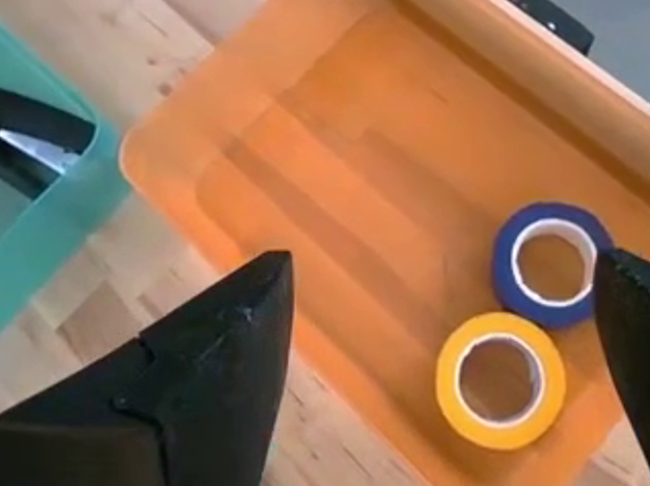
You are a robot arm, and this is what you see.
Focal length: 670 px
Scanning the photo bottom row first and moving up, which gets encountered earlier, the blue tape roll at (548, 219) or the yellow tape roll at (493, 327)?
The yellow tape roll
Suppose a half-photo thumbnail must exclude the yellow tape roll at (493, 327). Which half, left or right, should it show?
Left
